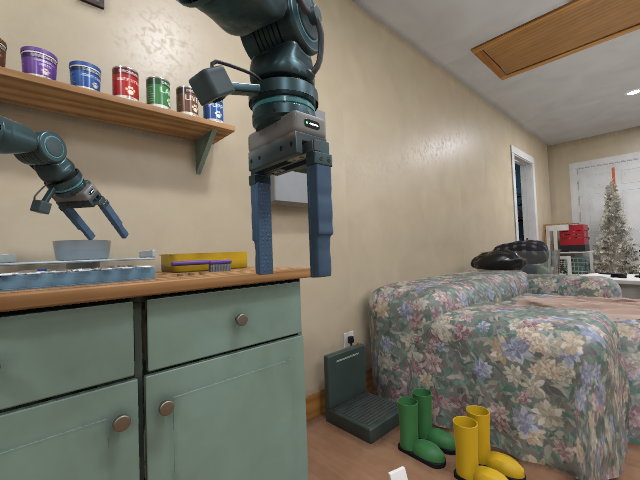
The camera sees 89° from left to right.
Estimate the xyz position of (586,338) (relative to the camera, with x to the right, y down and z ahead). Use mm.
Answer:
(996, 368, 1210)

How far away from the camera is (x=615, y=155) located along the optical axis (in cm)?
484.9

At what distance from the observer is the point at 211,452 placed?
796 mm

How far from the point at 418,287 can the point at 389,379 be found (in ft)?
1.750

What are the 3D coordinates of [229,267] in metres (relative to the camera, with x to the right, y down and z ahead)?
(-0.285, 0.086, 1.018)

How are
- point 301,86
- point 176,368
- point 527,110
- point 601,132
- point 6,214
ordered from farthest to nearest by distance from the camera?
point 601,132, point 527,110, point 6,214, point 176,368, point 301,86

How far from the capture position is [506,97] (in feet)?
11.792

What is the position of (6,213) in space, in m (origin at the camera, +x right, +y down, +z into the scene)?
(-0.927, -0.078, 0.957)

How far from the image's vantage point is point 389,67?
2.367 m

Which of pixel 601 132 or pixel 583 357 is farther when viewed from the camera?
pixel 601 132

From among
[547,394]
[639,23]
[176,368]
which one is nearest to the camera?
[176,368]

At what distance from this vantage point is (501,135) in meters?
3.948

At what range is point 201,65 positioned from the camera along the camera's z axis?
4.560 ft

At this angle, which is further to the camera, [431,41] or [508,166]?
[508,166]

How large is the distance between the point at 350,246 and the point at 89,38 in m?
1.501

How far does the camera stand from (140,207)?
1202mm

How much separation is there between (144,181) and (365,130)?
4.670 ft

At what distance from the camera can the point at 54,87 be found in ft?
2.928

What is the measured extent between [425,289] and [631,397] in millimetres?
966

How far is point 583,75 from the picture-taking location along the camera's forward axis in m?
3.178

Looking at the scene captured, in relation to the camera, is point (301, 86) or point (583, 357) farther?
point (583, 357)

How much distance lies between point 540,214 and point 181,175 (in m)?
5.400

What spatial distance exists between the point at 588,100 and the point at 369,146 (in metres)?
3.355
